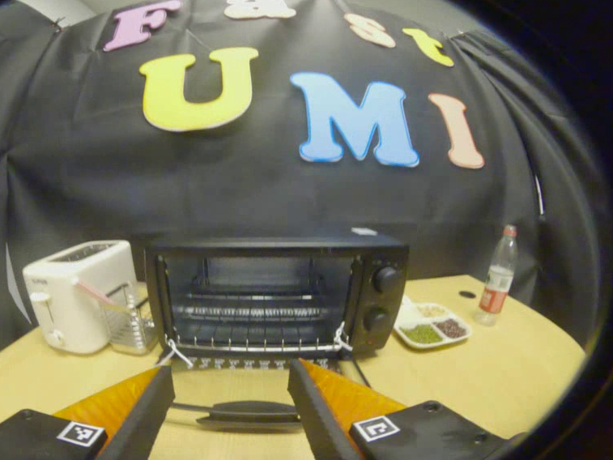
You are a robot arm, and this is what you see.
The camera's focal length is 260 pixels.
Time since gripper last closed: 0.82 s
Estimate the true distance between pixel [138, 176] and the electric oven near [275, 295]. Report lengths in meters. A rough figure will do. approximately 0.48 meters
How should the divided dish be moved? Keep it level and move it slowly so the contents don't spill.
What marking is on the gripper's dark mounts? black and white square tags
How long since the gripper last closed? 0.82 s
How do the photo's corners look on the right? darkened, with a curved black edge
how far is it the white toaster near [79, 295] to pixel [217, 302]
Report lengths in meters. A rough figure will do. approximately 0.25 meters
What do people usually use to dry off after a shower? a towel
